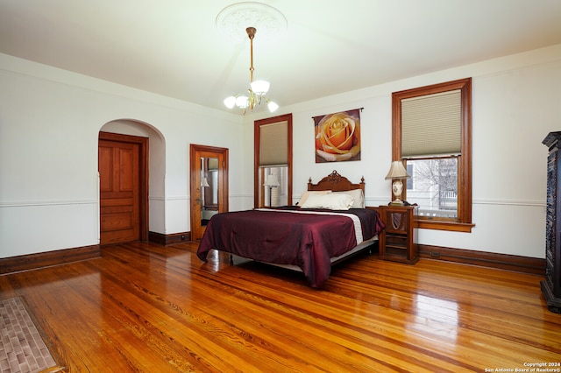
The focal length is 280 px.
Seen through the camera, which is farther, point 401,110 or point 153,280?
point 401,110

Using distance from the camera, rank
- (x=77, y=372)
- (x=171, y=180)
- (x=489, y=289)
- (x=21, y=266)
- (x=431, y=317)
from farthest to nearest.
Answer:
(x=171, y=180) > (x=21, y=266) > (x=489, y=289) > (x=431, y=317) > (x=77, y=372)

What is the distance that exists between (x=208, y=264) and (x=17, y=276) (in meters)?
2.29

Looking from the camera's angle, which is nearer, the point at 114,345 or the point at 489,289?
the point at 114,345

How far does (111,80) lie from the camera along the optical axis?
4.54 metres

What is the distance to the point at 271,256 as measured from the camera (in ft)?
10.9

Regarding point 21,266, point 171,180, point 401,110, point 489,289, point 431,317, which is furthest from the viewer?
point 171,180

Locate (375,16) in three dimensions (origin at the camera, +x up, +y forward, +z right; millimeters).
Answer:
(1708, 2848, 953)

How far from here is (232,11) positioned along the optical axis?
268 cm

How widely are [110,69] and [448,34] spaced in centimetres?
445

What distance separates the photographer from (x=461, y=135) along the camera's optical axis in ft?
13.5

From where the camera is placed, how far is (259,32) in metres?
3.04

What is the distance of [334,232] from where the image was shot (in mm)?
3344

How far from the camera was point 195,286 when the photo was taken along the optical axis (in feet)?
10.2

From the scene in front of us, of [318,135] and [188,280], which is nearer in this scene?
[188,280]

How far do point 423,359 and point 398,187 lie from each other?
115 inches

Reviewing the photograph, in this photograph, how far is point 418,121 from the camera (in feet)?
14.7

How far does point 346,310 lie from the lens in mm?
2504

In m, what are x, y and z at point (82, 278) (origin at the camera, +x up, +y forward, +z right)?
(-1.11, 3.42, -2.38)

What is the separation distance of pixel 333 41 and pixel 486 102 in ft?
7.78

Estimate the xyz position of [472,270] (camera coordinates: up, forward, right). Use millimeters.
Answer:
(-1097, 3688, 2484)

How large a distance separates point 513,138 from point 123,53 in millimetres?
5177

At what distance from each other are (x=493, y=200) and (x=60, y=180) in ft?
20.0
